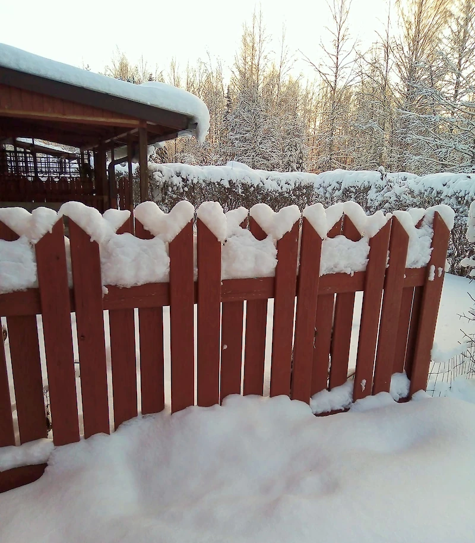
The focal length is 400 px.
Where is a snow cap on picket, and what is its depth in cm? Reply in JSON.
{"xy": [164, 219], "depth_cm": 164.7}
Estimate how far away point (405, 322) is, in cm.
210.9
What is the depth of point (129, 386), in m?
1.735
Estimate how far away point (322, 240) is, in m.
1.837
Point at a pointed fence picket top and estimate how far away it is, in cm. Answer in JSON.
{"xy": [58, 334], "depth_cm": 160.2}
